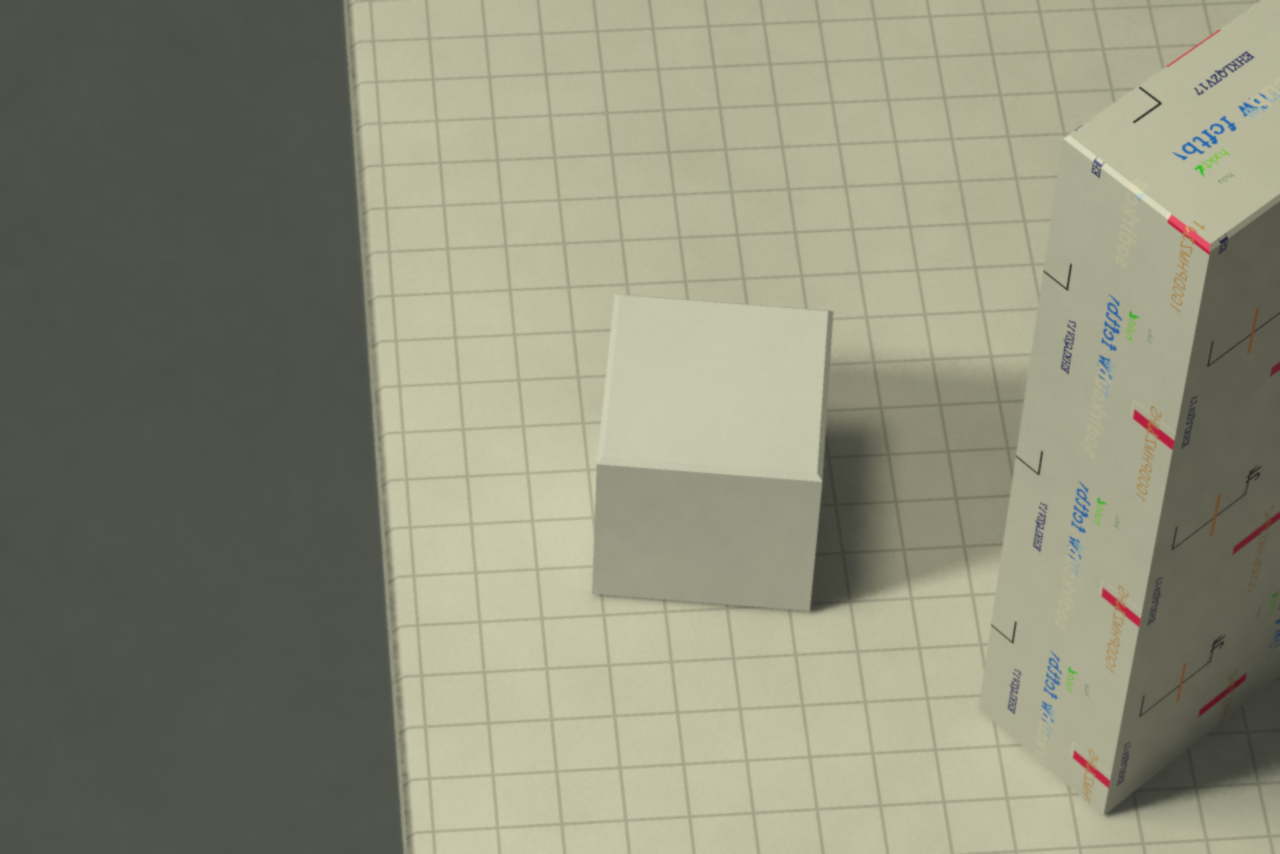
distance from the point at (355, 63) to the block located at (711, 452) is roughly 17.7cm
Seen from the camera, the block located at (711, 452) lies at a depth of 94.6cm.
Seen from the camera, the point at (994, 415) lies at a depth of 101.4cm.
A string stretched from the point at (994, 415) to the point at (461, 818) would measure 15.6cm.
Along the camera's viewing axis, the point at (1203, 645) is 92.8cm out.
The point at (1217, 351) sits 84.2cm from the camera.
The distance between the lens and the point at (10, 278) is 204.8cm.
